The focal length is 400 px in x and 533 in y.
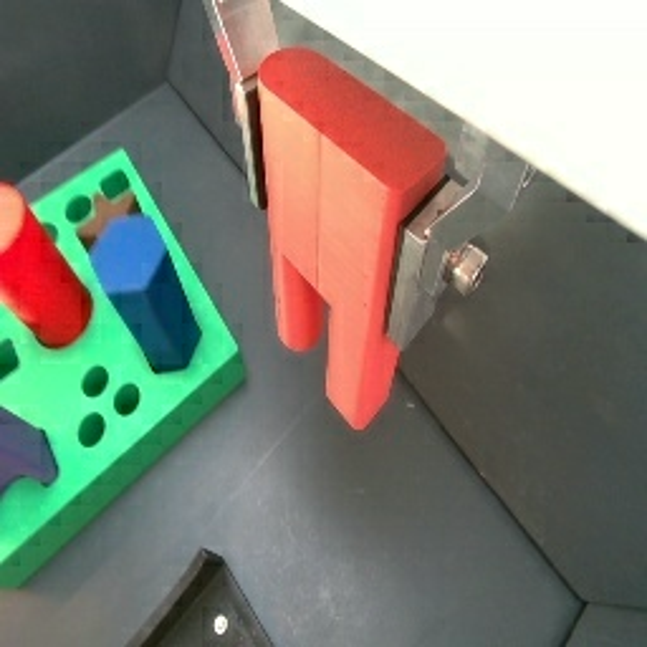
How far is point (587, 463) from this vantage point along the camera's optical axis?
309 millimetres

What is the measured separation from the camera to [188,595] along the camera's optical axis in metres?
0.287

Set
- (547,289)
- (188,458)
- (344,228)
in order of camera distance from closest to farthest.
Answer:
(344,228) → (547,289) → (188,458)

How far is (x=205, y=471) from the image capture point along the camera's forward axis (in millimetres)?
357

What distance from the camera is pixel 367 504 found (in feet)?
1.154

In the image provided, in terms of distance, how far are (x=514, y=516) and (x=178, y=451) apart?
0.305 metres

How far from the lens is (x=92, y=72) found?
46.6cm

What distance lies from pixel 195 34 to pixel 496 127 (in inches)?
20.54

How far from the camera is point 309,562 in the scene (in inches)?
13.14

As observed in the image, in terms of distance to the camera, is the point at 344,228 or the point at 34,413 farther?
the point at 34,413

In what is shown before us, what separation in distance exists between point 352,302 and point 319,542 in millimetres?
251

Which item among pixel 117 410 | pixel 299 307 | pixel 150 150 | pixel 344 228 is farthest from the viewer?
pixel 150 150

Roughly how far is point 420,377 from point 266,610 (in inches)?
8.05

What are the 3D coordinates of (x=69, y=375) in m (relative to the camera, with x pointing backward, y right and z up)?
(-0.332, -0.210, -0.033)

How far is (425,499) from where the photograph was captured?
35.5cm

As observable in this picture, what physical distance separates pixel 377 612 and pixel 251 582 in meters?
0.106

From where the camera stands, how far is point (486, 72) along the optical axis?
6.7 centimetres

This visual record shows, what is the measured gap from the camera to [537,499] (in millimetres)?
332

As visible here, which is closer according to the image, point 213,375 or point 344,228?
point 344,228

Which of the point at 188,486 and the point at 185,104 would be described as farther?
the point at 185,104

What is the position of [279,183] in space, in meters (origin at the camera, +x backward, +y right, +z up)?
(-0.143, -0.013, 0.038)

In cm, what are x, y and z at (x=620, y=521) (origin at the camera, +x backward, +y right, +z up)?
(-30.1, 23.4, -11.5)

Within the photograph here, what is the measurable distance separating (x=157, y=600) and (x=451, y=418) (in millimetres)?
279
